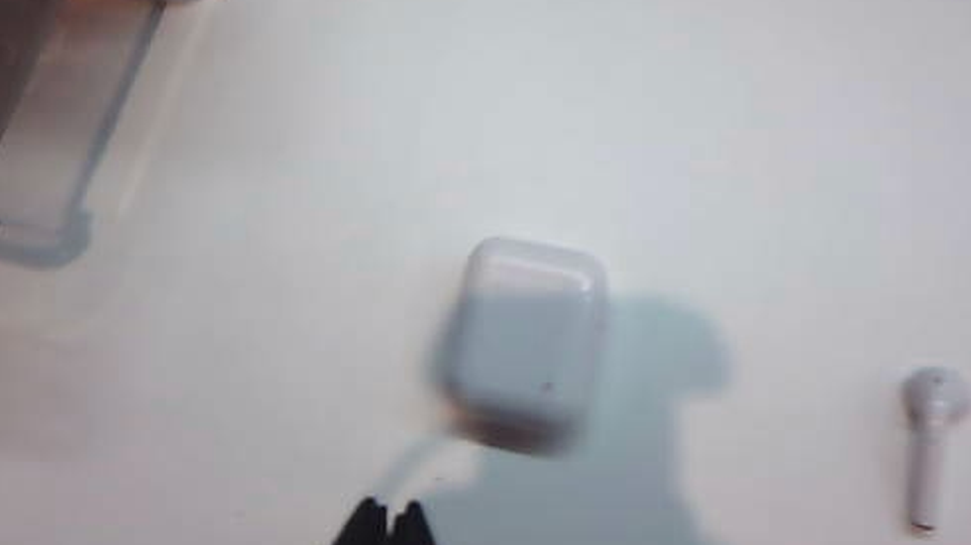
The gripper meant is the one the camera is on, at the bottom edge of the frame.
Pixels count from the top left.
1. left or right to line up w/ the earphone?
Right
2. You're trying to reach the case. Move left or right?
Right
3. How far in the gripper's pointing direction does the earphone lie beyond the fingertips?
0.121 m
